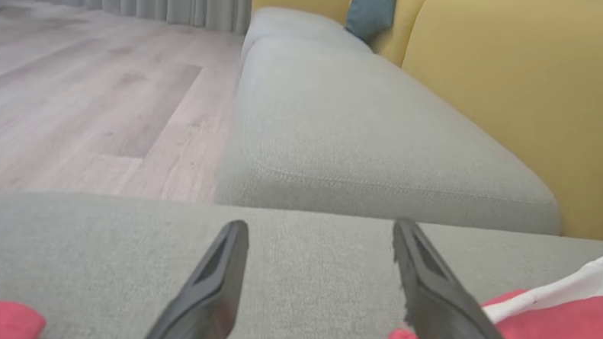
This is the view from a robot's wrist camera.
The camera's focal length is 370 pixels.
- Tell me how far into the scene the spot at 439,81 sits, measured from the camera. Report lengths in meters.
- about 1.192 m
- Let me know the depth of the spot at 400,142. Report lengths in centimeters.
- about 61.6 cm
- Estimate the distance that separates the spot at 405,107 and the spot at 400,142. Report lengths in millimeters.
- about 215 mm
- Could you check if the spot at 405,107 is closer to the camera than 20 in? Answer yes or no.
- no
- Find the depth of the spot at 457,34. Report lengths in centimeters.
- about 113.5 cm
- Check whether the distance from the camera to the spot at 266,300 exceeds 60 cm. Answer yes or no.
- no
